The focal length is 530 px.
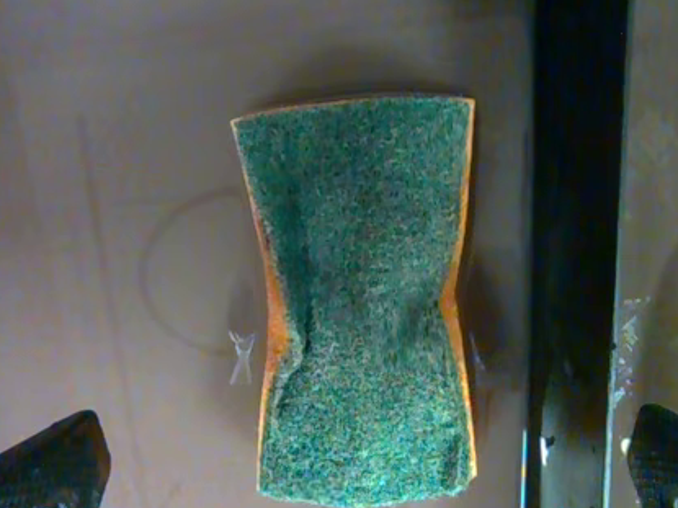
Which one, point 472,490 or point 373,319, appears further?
point 472,490

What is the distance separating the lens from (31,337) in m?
0.154

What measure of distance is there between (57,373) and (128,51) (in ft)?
0.299

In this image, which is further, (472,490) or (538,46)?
(472,490)

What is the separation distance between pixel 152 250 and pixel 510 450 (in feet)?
0.374

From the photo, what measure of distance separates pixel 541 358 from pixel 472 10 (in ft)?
0.301

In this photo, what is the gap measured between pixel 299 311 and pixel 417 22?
0.078 metres

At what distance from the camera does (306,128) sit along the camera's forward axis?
0.396 ft

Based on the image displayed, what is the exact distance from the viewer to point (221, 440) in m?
0.154

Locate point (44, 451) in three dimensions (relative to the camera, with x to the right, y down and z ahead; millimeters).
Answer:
(-44, 29, 82)

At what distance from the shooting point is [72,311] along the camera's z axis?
0.152 meters

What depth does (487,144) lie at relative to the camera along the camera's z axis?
0.135 m

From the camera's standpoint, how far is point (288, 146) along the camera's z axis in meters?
0.121

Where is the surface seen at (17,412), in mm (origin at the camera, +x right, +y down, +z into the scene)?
(-92, 46, 158)

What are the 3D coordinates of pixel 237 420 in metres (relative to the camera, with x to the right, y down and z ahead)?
(-0.029, 0.047, 0.153)

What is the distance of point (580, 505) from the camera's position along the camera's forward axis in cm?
12.6

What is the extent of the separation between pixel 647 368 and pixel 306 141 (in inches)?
4.41

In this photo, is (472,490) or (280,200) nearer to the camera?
(280,200)

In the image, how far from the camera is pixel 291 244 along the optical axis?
12.4 cm

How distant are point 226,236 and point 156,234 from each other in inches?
0.76

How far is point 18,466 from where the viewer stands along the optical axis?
0.250ft
